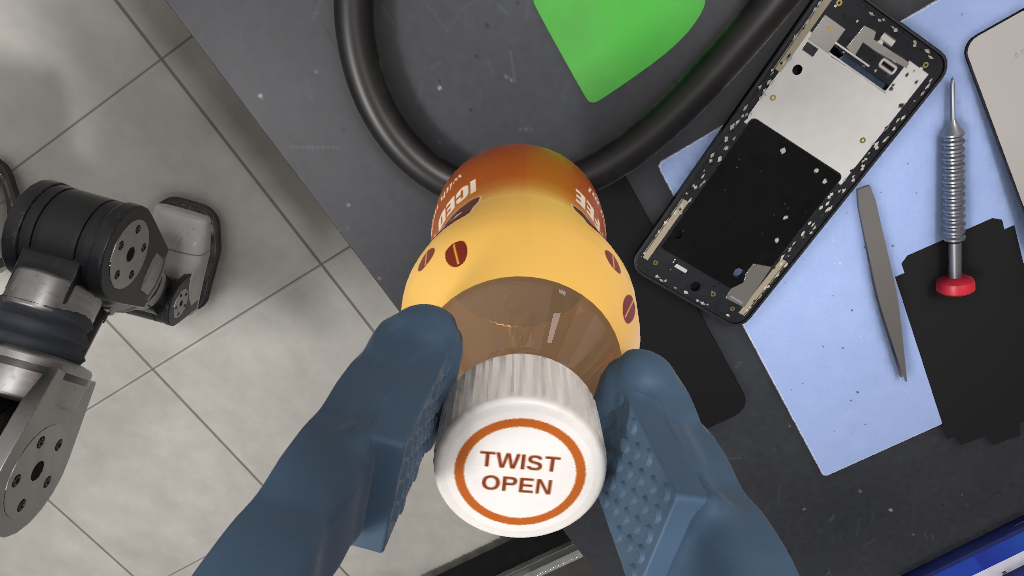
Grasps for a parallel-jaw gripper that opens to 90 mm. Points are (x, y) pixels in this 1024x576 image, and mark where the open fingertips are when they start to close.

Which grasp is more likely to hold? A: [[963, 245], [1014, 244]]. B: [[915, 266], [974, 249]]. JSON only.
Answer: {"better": "B", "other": "misses"}

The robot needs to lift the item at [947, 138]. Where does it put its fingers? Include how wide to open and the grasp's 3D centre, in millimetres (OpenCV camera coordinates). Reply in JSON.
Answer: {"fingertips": [[915, 194], [982, 182]], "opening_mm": 32, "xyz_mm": [219, -50, 327]}

